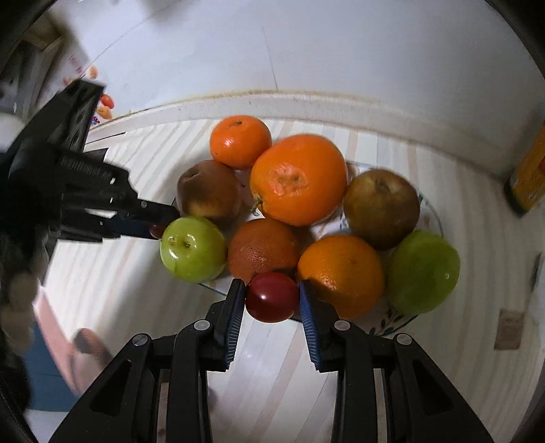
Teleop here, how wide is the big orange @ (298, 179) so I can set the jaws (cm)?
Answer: 8
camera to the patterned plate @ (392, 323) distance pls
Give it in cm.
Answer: 14
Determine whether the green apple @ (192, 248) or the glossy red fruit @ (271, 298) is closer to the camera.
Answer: glossy red fruit
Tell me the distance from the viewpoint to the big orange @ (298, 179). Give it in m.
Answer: 0.14
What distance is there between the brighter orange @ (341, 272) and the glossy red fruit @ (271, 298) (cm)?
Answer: 5
